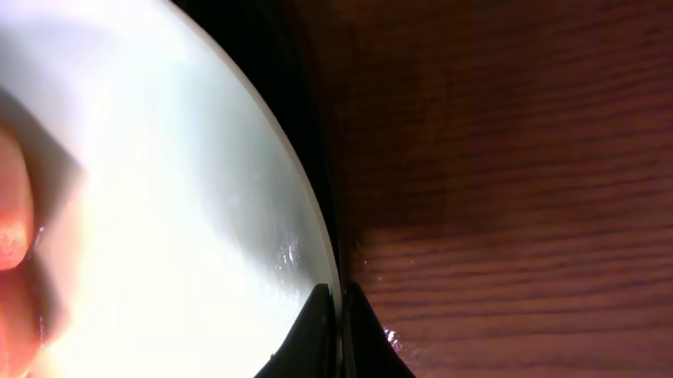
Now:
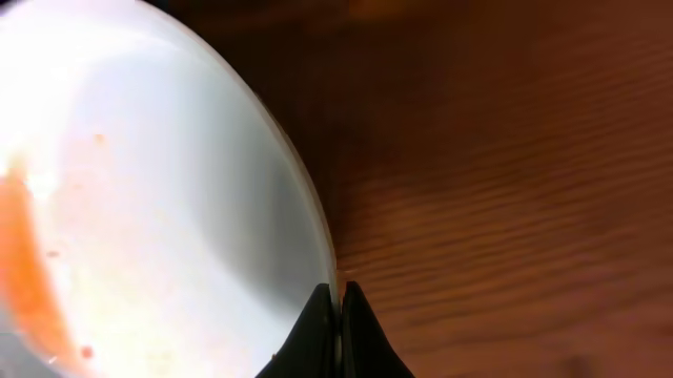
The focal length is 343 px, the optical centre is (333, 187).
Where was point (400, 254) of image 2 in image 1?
[482, 246]
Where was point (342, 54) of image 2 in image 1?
out of view
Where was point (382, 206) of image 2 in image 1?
[468, 178]
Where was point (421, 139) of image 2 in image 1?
[545, 82]
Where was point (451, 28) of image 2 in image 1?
out of view
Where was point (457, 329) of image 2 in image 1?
[544, 348]
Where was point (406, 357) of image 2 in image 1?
[468, 372]
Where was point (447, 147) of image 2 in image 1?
[584, 98]
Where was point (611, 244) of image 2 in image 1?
out of view
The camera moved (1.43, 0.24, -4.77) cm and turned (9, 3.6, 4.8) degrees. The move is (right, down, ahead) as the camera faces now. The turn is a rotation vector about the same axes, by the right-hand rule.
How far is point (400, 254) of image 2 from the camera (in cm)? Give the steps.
Match in image 1: (482, 246)
Lens distortion: small
Corrected for the turn = (482, 246) rotated by (-9, -3.6, -4.8) degrees = (469, 289)
Parallax in x = 469 - 400 = 69 px
Pixels from centre = 469 - 333 = 136 px
Depth = (focal length * move right - pixels from centre * move ahead) / parallax = (343 * 1.43 - 136 * (-4.77)) / 69 = (490.49 - (-648.72)) / 69 = 1139.21 / 69 = 16.5 cm
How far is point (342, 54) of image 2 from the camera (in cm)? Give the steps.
Match in image 1: out of view, so can't triangulate
Depth: about 15.4 cm
